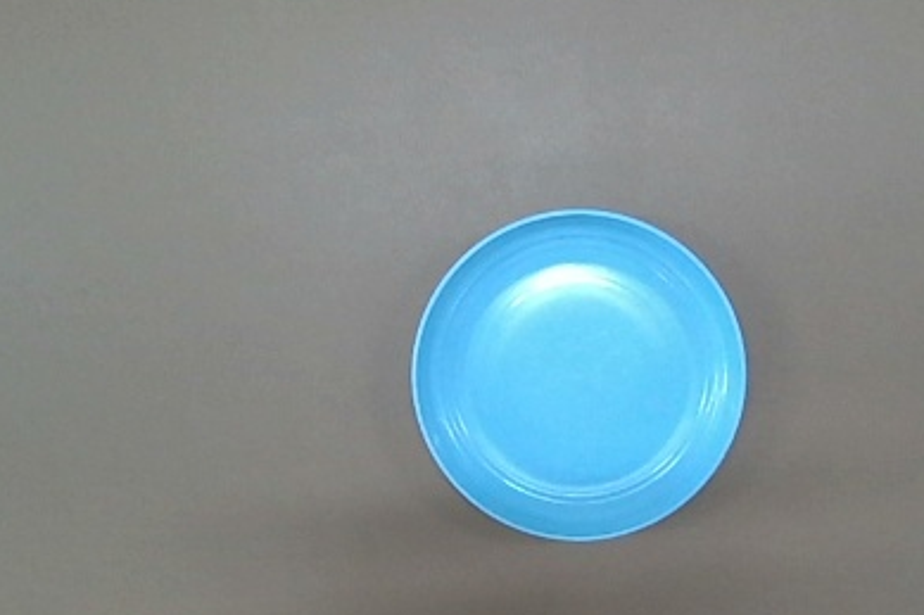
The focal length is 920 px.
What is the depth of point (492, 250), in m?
0.543
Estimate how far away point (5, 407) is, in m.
0.574
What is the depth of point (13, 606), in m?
0.588
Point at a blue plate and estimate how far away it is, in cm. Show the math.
Location: (578, 357)
Edge pixels: (462, 492), (695, 259)
Size in pixels = sqrt((695 - 462)^2 + (492 - 259)^2) = 330 px
True size: about 19.6 cm
Depth = focal length * true size / size in pixels = 920 * 19.6 / 330 = 54.6 cm
